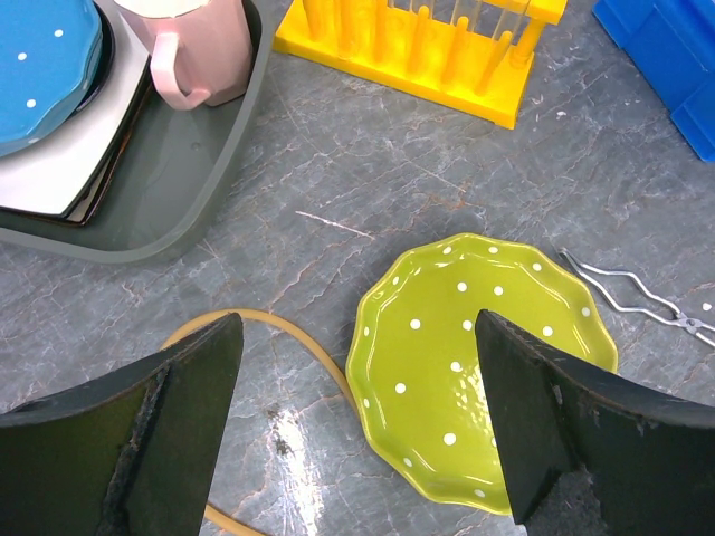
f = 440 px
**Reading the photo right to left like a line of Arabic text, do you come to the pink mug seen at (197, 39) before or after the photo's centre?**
after

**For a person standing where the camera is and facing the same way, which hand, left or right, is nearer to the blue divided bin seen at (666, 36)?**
right

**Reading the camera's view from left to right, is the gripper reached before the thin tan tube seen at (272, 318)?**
no

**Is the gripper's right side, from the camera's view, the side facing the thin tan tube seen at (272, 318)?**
no

